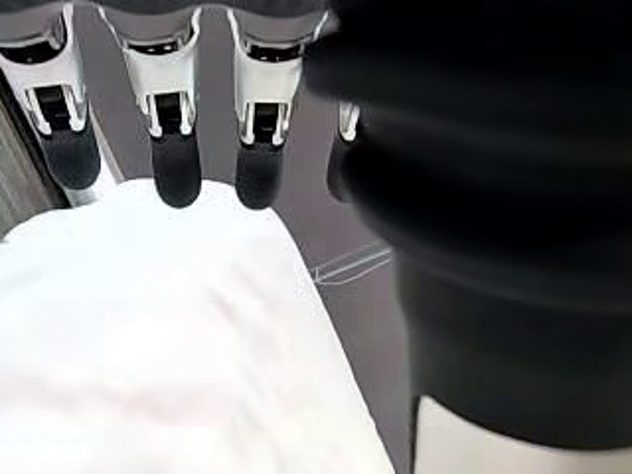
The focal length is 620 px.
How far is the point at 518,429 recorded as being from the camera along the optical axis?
0.067 metres

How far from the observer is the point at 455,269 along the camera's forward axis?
2.45 inches

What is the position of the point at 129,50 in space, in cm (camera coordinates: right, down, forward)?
(-4.7, -4.6, 15.5)

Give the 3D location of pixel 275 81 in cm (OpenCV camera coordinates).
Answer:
(-1.1, -4.0, 16.7)

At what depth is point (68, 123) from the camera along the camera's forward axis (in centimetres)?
16.1

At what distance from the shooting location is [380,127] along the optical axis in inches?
2.48

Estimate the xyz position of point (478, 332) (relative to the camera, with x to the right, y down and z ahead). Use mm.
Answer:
(16, 10, 65)

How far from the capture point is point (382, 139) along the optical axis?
6.4cm

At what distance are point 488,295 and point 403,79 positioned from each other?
0.072ft

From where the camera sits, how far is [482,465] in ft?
0.233

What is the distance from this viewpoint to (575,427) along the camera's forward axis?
0.065m

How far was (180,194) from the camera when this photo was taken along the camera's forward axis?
0.189 m

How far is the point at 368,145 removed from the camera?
67mm

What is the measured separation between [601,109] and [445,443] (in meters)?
0.041
